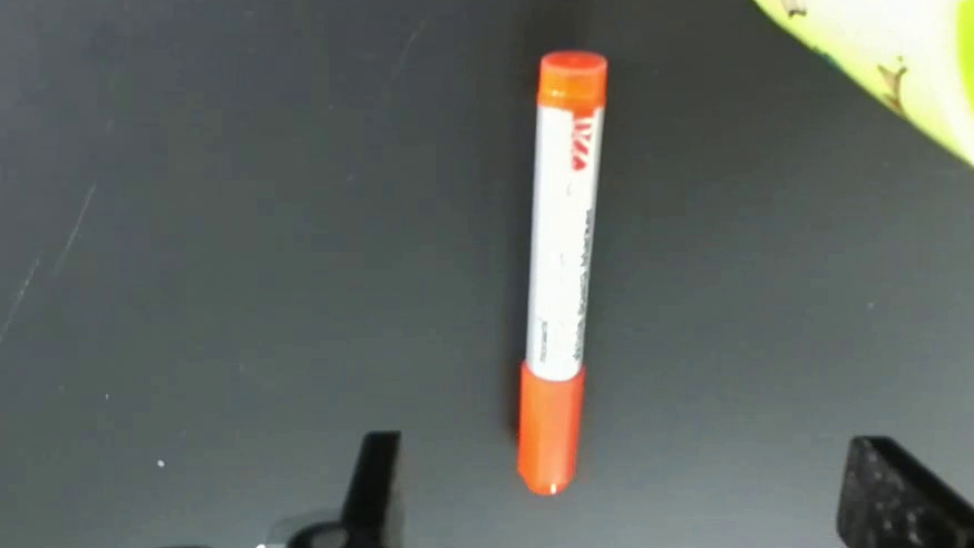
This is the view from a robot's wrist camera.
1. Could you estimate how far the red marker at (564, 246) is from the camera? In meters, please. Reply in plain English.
Along the camera's viewing axis, the red marker at (564, 246) is 0.224m out.
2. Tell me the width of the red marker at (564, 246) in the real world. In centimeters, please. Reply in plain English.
Edge to edge, the red marker at (564, 246) spans 1.7cm.
